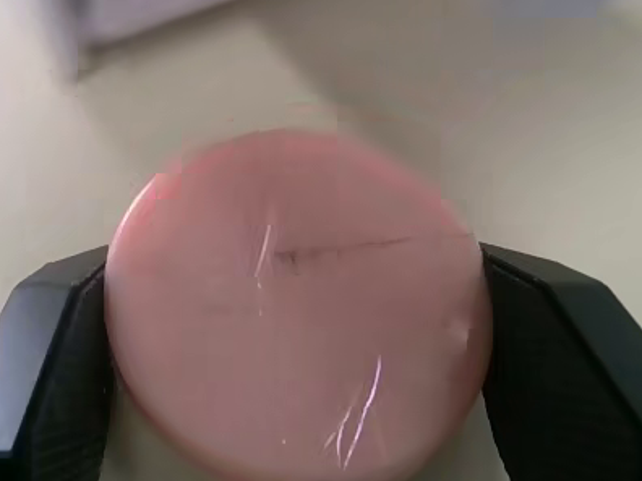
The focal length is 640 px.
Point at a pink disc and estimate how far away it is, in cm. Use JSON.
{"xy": [300, 324], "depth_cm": 8.5}
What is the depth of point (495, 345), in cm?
8.8
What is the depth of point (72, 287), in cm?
8.2
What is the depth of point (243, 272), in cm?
8.8
